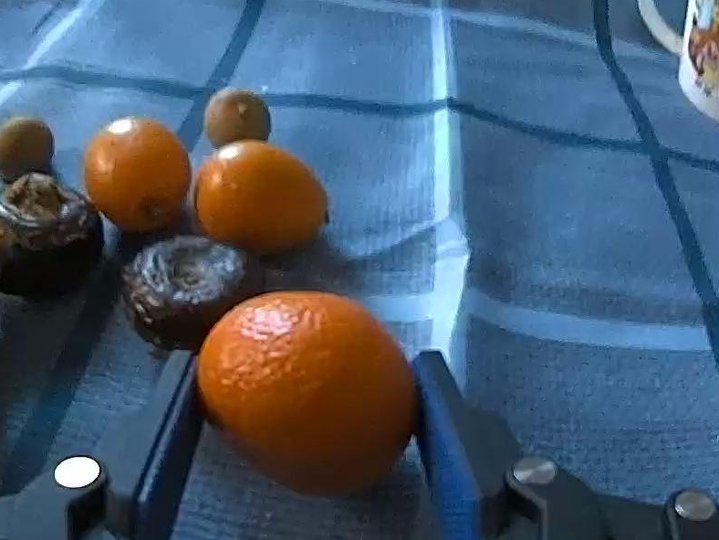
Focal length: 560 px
| the orange at (307, 382) measured width | 1.7 inches. |
